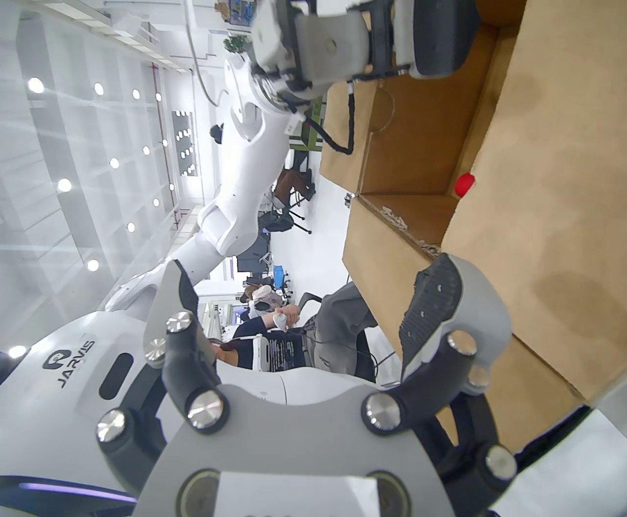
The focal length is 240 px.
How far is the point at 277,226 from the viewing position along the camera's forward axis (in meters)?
3.369

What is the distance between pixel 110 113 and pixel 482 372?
21.318ft

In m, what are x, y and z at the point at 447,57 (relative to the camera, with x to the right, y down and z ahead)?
(0.091, -0.126, 0.145)

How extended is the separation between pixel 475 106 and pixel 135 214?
20.541 feet

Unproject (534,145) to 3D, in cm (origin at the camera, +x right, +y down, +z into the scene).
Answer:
(11.8, -5.4, 11.4)

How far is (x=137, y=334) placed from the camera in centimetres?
37.0

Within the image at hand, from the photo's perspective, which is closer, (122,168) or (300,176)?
(300,176)

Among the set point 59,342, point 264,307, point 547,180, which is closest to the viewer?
point 547,180

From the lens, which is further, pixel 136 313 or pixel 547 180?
pixel 136 313

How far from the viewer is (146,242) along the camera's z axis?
209.27 inches

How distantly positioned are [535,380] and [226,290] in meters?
5.837

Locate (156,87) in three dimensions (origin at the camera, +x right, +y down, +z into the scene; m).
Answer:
(-3.819, -3.981, 5.499)

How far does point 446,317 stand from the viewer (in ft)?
0.241

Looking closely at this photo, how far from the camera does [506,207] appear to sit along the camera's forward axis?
0.432 ft

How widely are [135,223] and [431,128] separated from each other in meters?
6.225

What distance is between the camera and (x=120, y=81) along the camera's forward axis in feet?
14.767

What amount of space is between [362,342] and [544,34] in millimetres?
1015

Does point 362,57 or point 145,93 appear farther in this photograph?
point 145,93

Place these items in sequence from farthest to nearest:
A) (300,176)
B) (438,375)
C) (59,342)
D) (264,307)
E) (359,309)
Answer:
(264,307) → (300,176) → (359,309) → (59,342) → (438,375)

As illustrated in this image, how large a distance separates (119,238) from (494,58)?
6.015 meters

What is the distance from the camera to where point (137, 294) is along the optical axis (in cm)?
48.1

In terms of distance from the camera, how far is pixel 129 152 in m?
4.843

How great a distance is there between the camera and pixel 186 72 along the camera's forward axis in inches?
215.83
